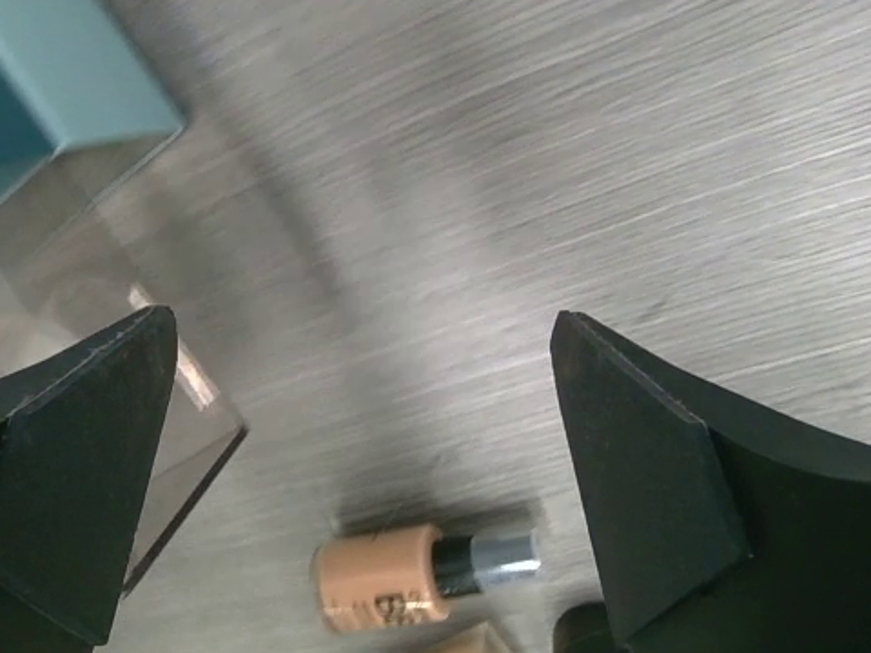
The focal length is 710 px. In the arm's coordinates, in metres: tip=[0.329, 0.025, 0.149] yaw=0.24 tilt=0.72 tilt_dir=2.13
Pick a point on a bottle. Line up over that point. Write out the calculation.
Bottle: at (389, 577)
Going straight down, the gripper lands at: (458, 219)
Error right in the picture ≈ -0.018 m
Error up in the picture ≈ -0.141 m
Picture right, in the arm's axes = (cos(yaw), sin(yaw)) = (cos(0.24), sin(0.24)) = (0.971, 0.238)
Picture up, in the arm's axes = (-sin(yaw), cos(yaw)) = (-0.238, 0.971)
Move = error right × picture right + error up × picture up = -0.018 × (0.971, 0.238) + (-0.141) × (-0.238, 0.971) = (0.016, -0.141) m
New position = tip + move = (0.329, 0.025) + (0.016, -0.141) = (0.345, -0.116) m
Length of the move = √(0.016² + (-0.141)²) = 0.142 m
Already lined up (within 0.02 m)? 0.142 ≥ 0.02, so no
